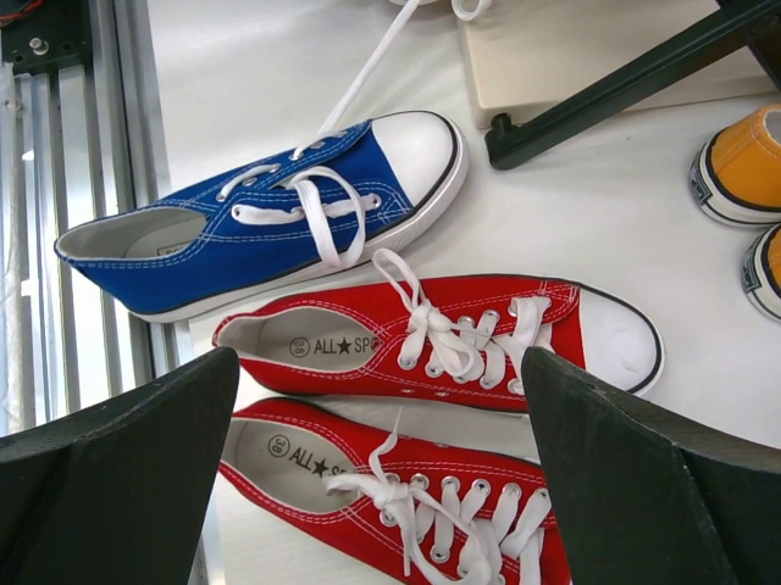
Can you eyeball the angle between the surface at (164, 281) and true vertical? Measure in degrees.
23°.

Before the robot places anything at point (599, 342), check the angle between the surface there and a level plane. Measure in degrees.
5°.

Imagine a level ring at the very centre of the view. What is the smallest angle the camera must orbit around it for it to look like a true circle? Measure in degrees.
16°.

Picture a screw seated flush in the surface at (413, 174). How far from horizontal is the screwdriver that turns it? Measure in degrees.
78°.

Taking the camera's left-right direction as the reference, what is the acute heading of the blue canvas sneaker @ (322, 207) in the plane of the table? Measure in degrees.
25°.

